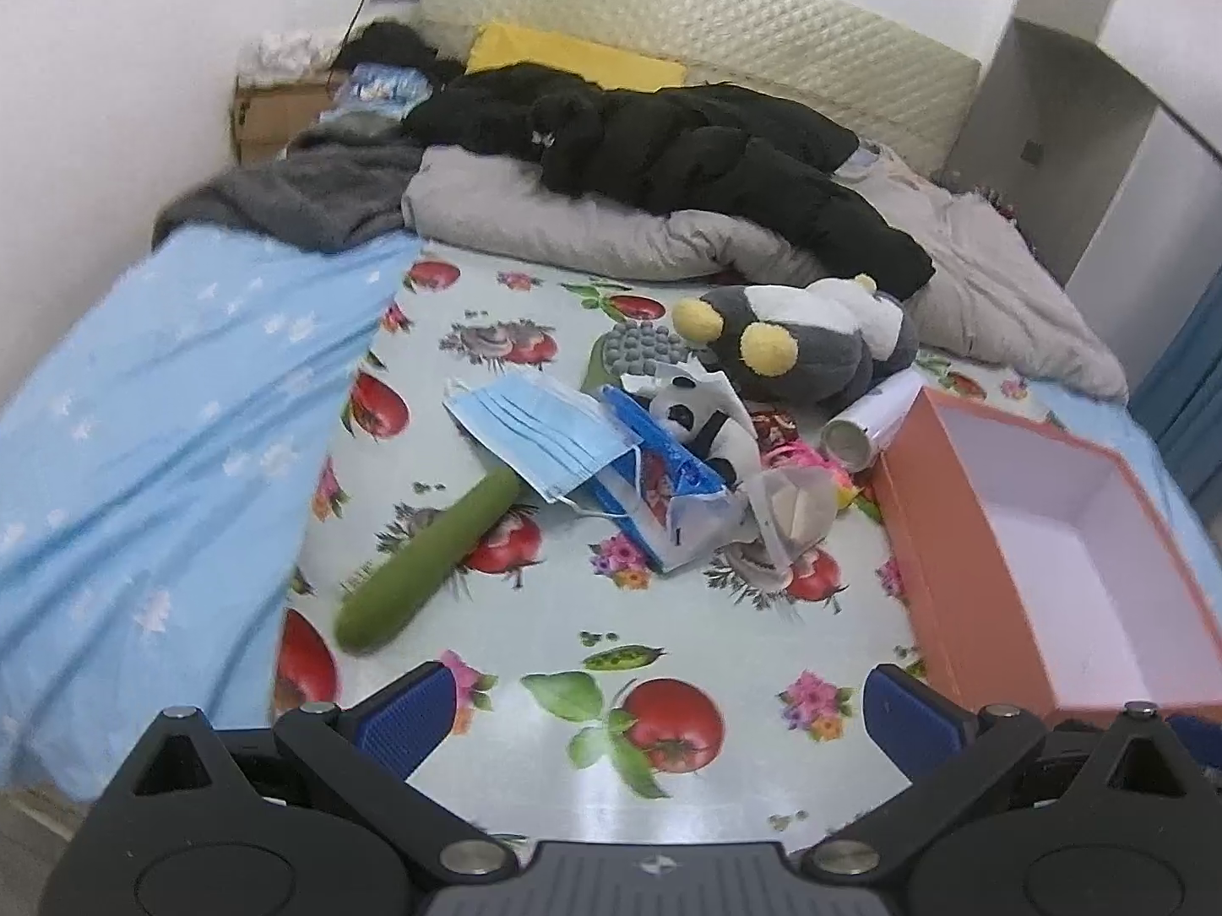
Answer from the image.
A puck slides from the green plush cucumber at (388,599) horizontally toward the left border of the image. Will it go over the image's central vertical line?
no
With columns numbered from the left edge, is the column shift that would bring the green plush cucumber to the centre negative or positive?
positive
